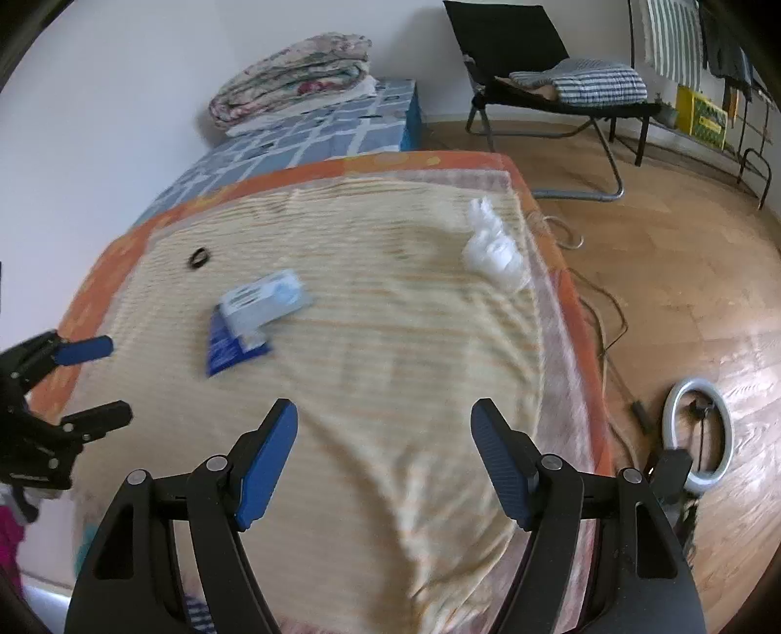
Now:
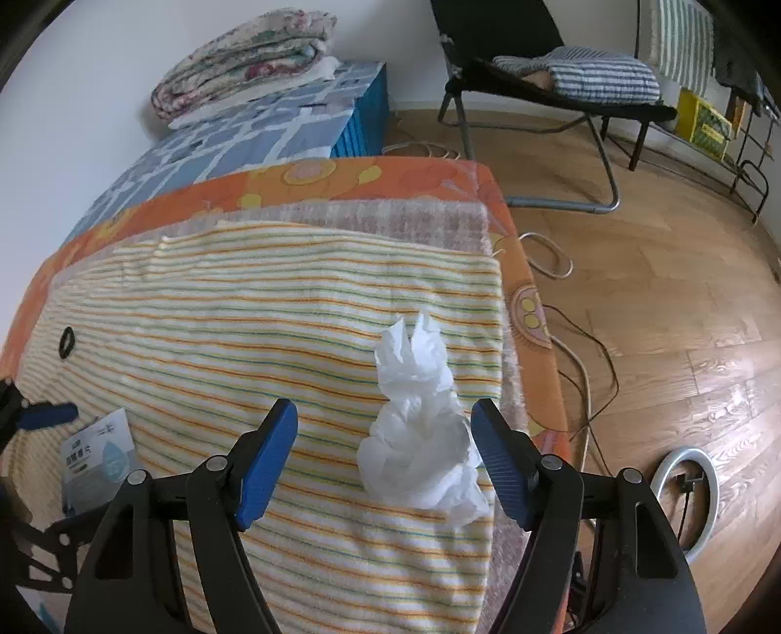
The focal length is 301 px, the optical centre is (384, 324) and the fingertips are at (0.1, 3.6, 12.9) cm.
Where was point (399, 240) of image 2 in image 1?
[461, 188]
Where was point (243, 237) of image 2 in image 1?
[363, 186]
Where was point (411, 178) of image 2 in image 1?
[460, 163]
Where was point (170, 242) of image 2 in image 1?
[302, 192]
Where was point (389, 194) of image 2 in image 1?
[452, 167]
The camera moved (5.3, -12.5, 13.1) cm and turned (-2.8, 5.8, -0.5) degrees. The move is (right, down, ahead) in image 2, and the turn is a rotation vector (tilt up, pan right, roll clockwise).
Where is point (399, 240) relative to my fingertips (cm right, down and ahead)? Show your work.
Match in image 1: (461, 188)
Lens distortion: too large to triangulate
Depth by eye ≈ 19.9 cm
Right of the camera = (x - centre x) × depth / focal length = (399 - 384) × 19.9 / 301 = 1.0 cm
Down from the camera = (y - centre y) × depth / focal length = (240 - 324) × 19.9 / 301 = -5.6 cm
Offset = (right, down, depth) - fingertips = (1.0, -5.6, 19.9) - (0.1, 3.6, 12.9) = (0.9, -9.2, 7.0) cm
If I closed now, would that point be between the fingertips? no
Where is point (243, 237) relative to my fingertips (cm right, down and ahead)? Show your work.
Match in image 1: (363, 186)
Lens distortion: too large to triangulate
Depth by eye ≈ 21.4 cm
Right of the camera ≈ -11.2 cm
Down from the camera ≈ -6.9 cm
Offset = (right, down, depth) - fingertips = (-11.2, -6.9, 21.4) - (0.1, 3.6, 12.9) = (-11.3, -10.5, 8.5) cm
If I closed now, would that point be between the fingertips? no
